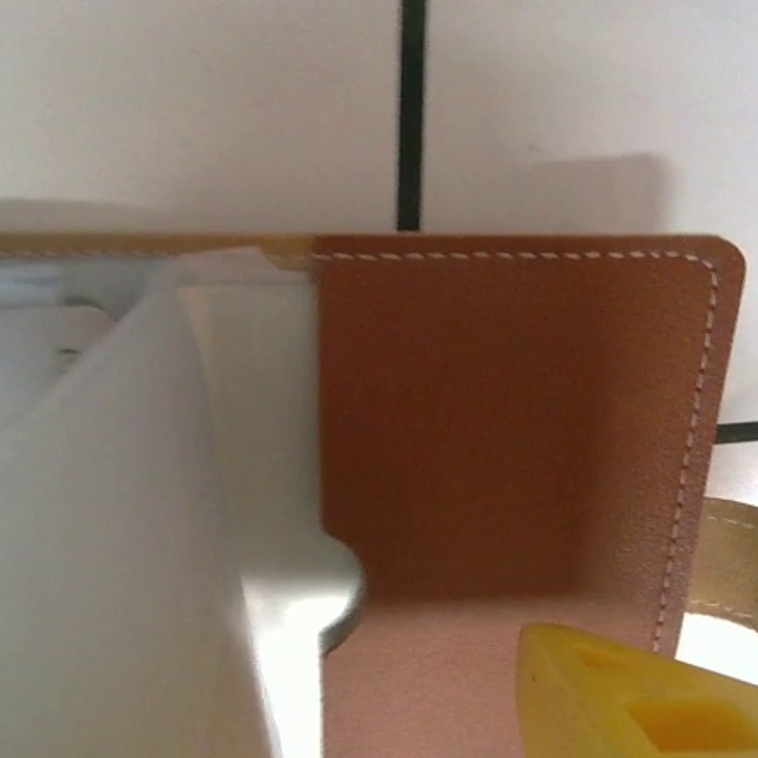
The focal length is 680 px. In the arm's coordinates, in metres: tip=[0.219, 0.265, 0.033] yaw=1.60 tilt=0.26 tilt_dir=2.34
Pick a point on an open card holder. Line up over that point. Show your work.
Open card holder: pixel (500, 445)
Going straight down, the gripper lands at: (362, 623)
Error right in the image ≈ 0.021 m
Error up in the image ≈ 0.027 m
Image right, in the arm's axes = (cos(yaw), sin(yaw)) = (cos(1.60), sin(1.60)) = (-0.029, 1.000)
Image up, in the arm's axes = (-sin(yaw), cos(yaw)) = (-1.000, -0.029)
Move = error right × image right + error up × image up = 0.021 × (-0.029, 1.000) + 0.027 × (-1.000, -0.029) = (-0.028, 0.020) m
Target = tip + move = (0.219, 0.265) + (-0.028, 0.020) = (0.191, 0.285) m
Distance to move = √((-0.028)² + 0.020²) = 0.034 m
Already lined up (within 0.02 m)? 0.034 ≥ 0.02, so no
